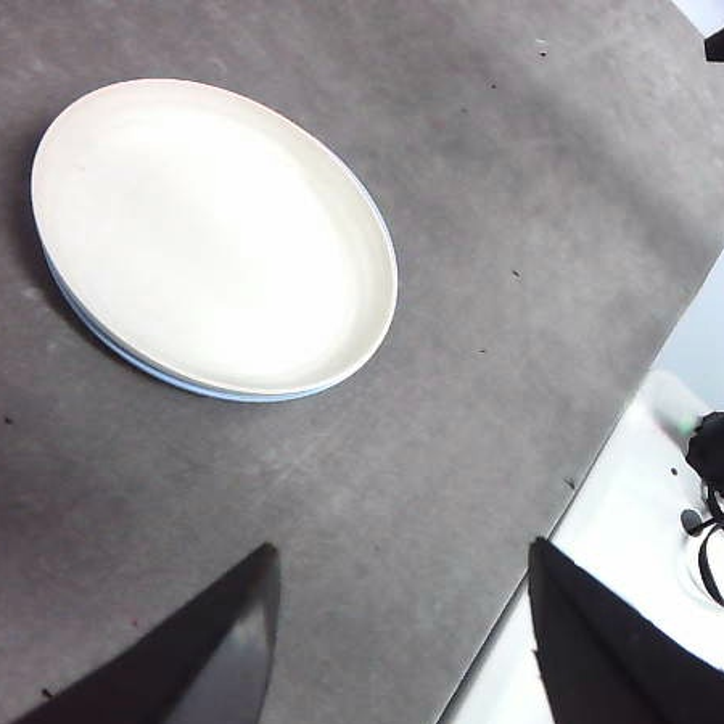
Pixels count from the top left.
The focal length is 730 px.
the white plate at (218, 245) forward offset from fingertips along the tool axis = 12.6 inches
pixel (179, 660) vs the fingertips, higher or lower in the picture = lower
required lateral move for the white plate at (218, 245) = left
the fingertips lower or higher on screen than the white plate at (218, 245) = lower
